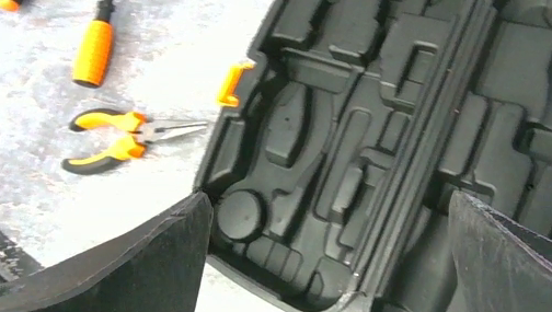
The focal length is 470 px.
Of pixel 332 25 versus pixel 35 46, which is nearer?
pixel 332 25

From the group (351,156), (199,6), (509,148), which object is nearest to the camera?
(509,148)

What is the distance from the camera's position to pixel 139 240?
107 mm

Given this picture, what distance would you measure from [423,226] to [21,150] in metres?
0.431

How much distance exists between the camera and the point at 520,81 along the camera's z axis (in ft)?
0.875

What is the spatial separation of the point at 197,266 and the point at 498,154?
0.630 feet

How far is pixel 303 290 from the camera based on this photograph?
0.313m

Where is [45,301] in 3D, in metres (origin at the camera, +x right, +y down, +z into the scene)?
(-0.032, 0.021, 0.072)

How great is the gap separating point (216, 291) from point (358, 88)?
0.596 ft

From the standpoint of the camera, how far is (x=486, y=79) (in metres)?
0.276

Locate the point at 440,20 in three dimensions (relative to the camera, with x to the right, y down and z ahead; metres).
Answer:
(0.106, -0.088, 0.292)

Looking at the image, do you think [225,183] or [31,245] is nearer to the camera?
[225,183]

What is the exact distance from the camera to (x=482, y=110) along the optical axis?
266 mm

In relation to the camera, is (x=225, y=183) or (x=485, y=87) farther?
(x=225, y=183)

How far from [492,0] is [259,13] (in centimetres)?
20.0

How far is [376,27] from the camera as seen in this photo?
0.315 m

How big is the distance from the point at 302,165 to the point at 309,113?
38 millimetres

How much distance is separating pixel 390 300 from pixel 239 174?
14.0 centimetres

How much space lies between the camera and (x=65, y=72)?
0.519 m

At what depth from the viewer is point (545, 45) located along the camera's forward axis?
26.5 centimetres

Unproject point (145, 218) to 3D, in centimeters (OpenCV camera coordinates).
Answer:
(-10.7, 5.2, 41.1)

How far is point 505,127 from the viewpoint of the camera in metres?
0.257

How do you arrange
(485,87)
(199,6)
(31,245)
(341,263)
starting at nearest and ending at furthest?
(485,87) < (341,263) < (199,6) < (31,245)
